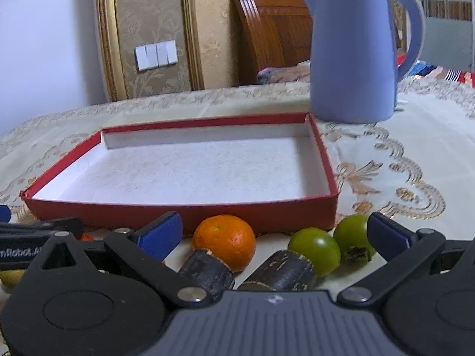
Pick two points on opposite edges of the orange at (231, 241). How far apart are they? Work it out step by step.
Actual size ≈ 4.2 cm
Opposite edges: (200, 223), (253, 255)
Apparent size = √((253 - 200)² + (255 - 223)²) = 62 px
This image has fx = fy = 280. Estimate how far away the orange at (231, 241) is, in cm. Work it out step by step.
Distance = focal length × actual size / apparent size = 280 × 4.2 / 62 = 19.0 cm
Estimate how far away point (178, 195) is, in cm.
26.7
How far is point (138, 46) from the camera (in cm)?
92.9
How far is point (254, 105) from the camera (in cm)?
54.0
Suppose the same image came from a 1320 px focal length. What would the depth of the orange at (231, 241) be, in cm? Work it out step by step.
Distance = focal length × actual size / apparent size = 1320 × 4.2 / 62 = 89.4 cm
